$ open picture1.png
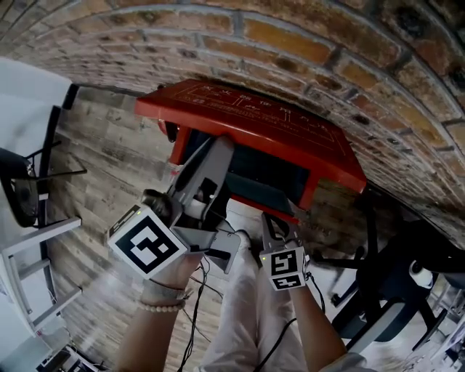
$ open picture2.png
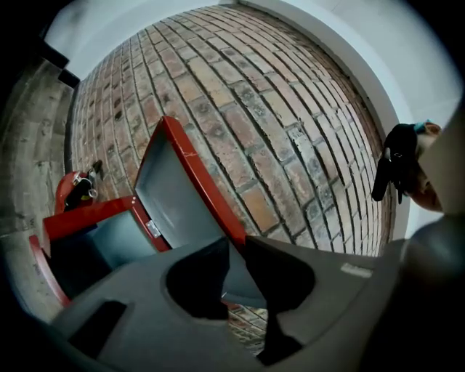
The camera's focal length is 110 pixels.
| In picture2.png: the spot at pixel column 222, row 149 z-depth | 236 mm |
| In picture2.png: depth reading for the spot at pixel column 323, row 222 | 258 mm |
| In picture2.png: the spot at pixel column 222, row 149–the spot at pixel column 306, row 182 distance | 224 mm |
